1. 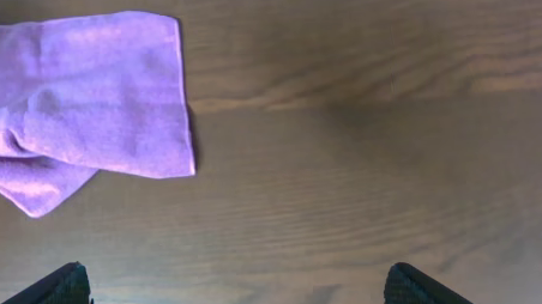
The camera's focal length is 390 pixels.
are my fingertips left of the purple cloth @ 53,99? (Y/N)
N.
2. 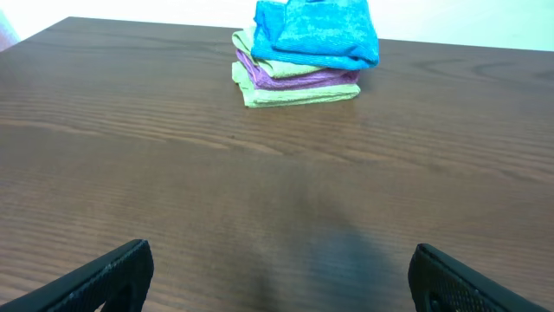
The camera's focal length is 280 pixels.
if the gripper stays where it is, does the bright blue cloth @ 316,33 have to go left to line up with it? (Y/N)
Y.
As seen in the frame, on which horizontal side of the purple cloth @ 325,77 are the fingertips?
left
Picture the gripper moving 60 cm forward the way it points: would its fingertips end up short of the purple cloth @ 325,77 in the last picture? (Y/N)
N.
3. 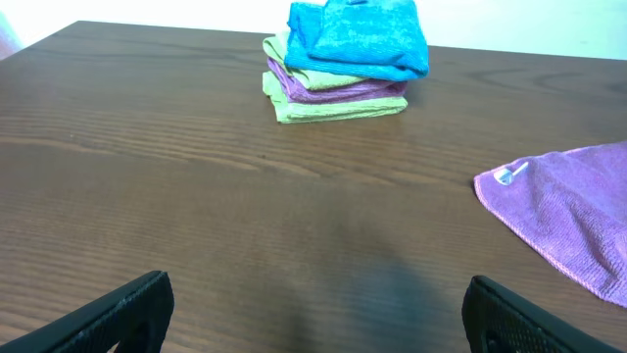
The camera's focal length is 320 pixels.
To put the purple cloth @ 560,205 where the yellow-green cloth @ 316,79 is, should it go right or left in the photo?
left
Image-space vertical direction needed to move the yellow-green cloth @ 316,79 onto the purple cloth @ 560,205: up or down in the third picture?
down
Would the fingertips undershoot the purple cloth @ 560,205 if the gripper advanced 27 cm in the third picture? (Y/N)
N.
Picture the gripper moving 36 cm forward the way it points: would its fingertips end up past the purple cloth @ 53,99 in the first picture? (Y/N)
Y.
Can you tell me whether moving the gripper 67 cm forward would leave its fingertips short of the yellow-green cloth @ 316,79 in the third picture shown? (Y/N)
N.
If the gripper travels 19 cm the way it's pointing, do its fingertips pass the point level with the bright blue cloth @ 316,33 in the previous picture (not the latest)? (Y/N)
N.
